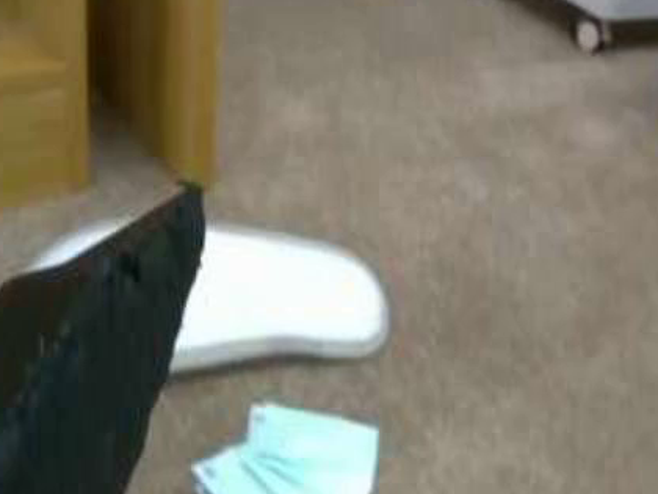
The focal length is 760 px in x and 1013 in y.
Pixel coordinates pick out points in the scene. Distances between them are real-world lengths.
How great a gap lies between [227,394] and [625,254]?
45.4cm

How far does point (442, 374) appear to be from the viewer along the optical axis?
608 mm

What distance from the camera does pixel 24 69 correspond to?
67.3 centimetres

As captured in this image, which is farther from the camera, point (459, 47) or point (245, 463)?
point (459, 47)

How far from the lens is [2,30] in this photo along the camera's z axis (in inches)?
28.49

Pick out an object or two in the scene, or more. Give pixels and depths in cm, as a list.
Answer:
- light-blue face mask [293,488]: 49.3 cm

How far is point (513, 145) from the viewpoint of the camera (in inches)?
37.54

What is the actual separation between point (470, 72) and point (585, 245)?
384 millimetres

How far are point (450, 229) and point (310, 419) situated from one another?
11.27 inches

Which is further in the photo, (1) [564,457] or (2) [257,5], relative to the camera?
(2) [257,5]

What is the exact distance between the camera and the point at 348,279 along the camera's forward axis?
0.63 metres

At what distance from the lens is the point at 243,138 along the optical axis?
85.7 centimetres

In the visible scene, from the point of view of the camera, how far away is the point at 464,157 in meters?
0.91

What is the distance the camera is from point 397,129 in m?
0.94

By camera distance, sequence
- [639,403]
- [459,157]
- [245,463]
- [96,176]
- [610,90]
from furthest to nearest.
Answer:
1. [610,90]
2. [459,157]
3. [96,176]
4. [639,403]
5. [245,463]

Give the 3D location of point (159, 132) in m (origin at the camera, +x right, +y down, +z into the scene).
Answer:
(-0.163, -0.085, 0.786)

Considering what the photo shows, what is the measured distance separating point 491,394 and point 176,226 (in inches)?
20.20

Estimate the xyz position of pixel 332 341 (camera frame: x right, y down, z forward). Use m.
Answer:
(0.005, 0.054, 0.595)
